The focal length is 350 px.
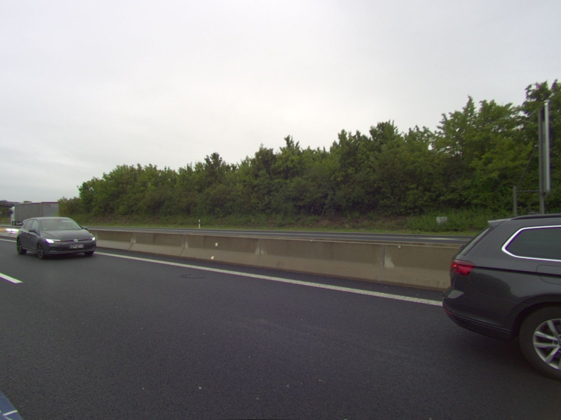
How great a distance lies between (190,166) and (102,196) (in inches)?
762

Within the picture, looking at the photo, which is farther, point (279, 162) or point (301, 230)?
point (279, 162)

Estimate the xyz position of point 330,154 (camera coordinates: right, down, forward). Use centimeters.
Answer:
(676, -734, 4785)

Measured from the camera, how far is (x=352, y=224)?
114 feet

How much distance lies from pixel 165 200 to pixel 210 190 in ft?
35.4

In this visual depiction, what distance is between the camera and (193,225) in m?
46.9

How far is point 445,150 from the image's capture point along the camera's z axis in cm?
3611

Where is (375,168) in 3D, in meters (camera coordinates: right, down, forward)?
(9.10, -3.89, 34.41)

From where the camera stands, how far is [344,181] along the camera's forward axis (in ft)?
130

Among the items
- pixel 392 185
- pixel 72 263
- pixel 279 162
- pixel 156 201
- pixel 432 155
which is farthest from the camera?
pixel 156 201

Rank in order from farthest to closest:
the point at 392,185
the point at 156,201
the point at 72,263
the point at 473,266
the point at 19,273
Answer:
1. the point at 156,201
2. the point at 392,185
3. the point at 72,263
4. the point at 19,273
5. the point at 473,266

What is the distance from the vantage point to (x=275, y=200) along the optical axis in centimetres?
4131

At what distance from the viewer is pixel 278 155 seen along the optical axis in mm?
45861

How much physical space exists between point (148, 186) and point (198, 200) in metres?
15.5

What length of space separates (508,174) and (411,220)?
319 inches

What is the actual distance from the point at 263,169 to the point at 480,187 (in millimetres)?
25277

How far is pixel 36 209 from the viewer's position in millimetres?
54417

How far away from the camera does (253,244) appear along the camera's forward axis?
9.87 m

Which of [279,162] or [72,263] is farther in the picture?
[279,162]

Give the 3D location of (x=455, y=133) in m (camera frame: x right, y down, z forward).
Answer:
(16.17, -6.93, 33.50)

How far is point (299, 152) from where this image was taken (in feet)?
146

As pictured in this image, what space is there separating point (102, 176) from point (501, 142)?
2498 inches

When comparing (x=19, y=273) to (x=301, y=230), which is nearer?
(x=19, y=273)
